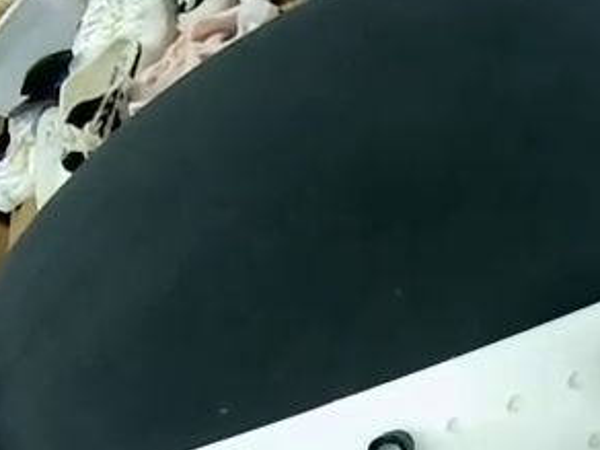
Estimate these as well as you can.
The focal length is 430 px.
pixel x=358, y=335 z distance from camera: 14 centimetres
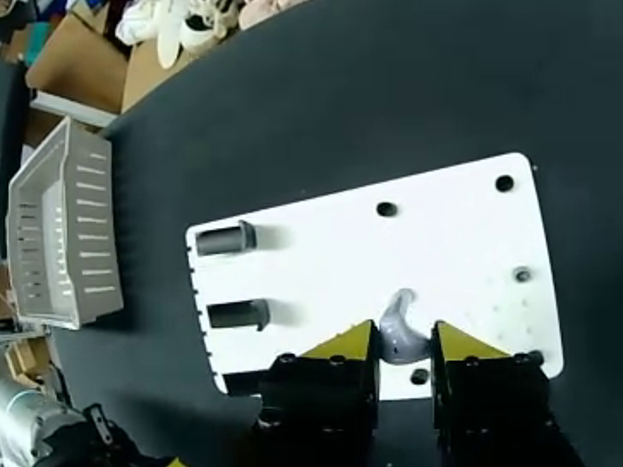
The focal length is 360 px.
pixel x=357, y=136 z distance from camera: 26 centimetres
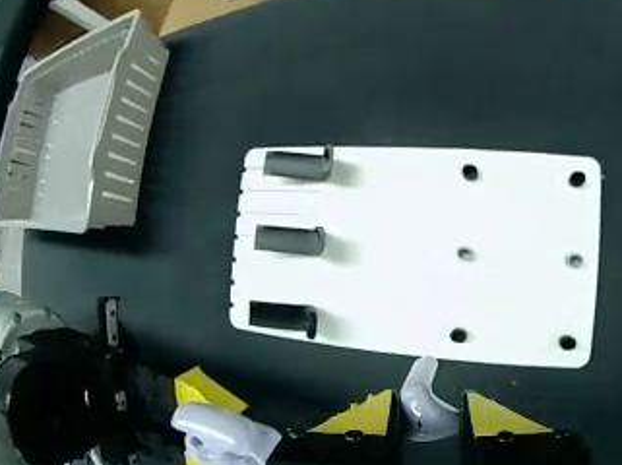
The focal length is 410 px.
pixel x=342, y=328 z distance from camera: 32 centimetres
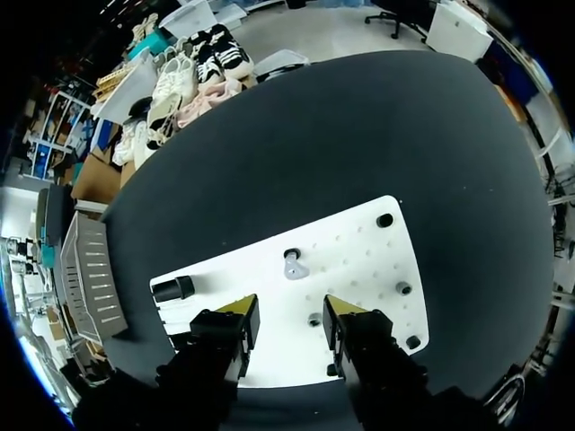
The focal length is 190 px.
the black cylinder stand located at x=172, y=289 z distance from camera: 16 centimetres
